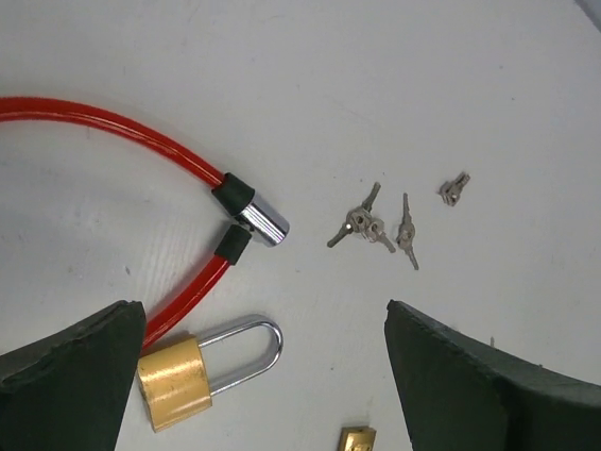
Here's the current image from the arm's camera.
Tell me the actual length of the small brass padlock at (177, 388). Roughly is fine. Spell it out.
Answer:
one hundred eighteen millimetres
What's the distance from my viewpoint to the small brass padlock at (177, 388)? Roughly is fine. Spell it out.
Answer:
two hundred eighty-four millimetres
